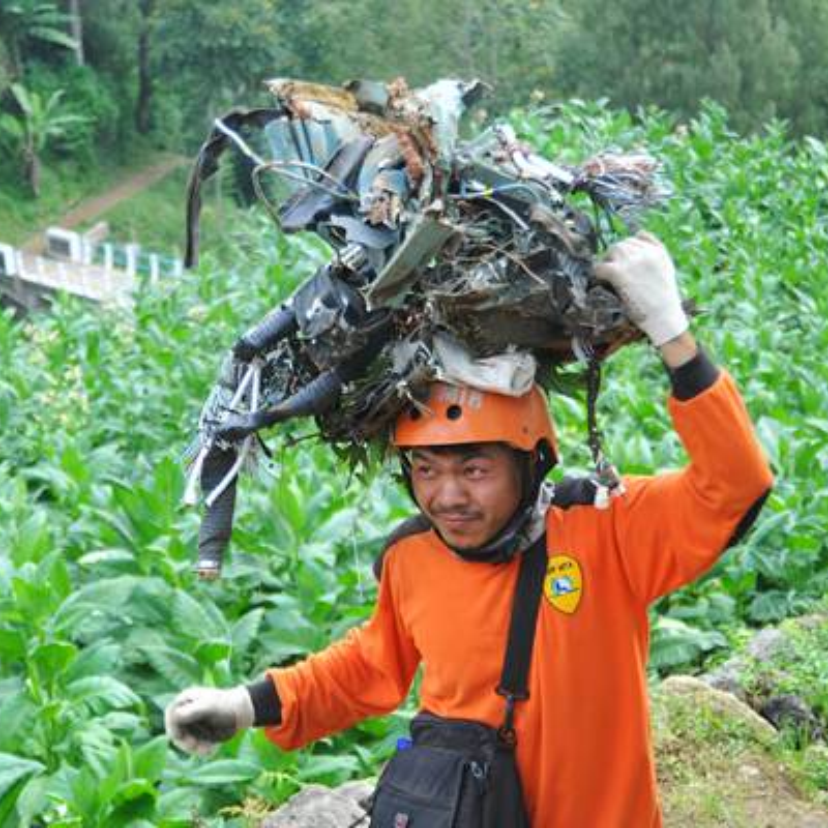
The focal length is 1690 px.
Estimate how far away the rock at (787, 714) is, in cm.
541.0
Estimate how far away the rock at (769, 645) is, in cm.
594.5
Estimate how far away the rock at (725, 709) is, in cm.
536.7
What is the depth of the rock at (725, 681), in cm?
577.0
